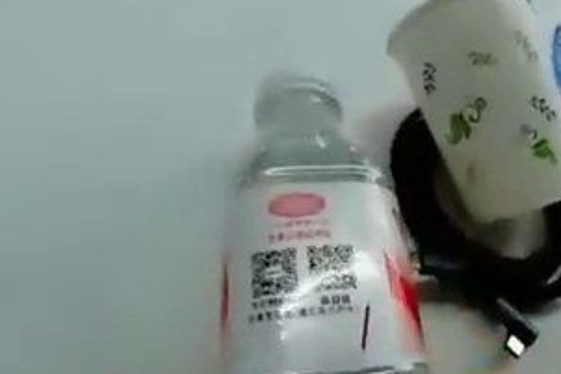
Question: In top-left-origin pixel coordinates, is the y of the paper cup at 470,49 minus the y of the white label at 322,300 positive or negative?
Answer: negative

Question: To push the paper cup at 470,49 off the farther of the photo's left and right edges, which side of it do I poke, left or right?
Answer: right

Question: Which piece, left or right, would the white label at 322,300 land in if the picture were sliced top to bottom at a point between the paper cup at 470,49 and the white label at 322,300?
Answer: left

